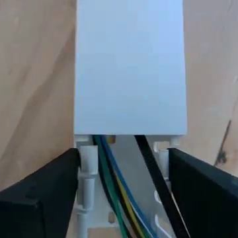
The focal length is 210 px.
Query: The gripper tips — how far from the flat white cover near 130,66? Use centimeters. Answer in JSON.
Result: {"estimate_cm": 4.6}
